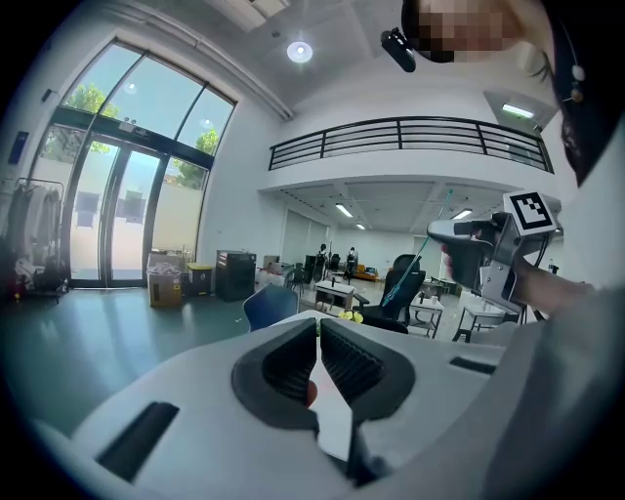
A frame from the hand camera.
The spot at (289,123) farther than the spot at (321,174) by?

about 0.81 m

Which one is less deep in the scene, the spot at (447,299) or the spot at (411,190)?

the spot at (411,190)

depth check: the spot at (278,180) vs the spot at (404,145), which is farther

the spot at (278,180)

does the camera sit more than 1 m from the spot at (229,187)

yes

